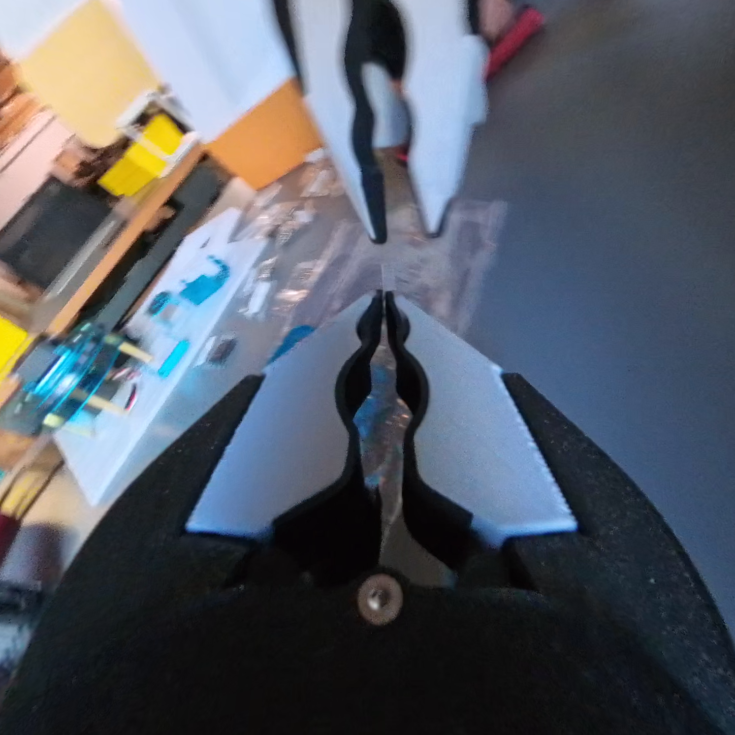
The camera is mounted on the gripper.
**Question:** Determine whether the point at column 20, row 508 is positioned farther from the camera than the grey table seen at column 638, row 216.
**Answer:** yes

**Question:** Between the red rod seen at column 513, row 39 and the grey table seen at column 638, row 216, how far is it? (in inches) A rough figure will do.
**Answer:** I'd say 9in.

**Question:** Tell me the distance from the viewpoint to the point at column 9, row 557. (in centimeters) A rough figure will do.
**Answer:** 46cm.

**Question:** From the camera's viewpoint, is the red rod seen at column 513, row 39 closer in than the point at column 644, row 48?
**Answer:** no

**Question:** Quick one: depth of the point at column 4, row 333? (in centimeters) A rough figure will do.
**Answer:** It's roughly 120cm from the lens.

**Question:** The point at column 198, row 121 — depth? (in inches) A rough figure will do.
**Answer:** I'd estimate 20in.

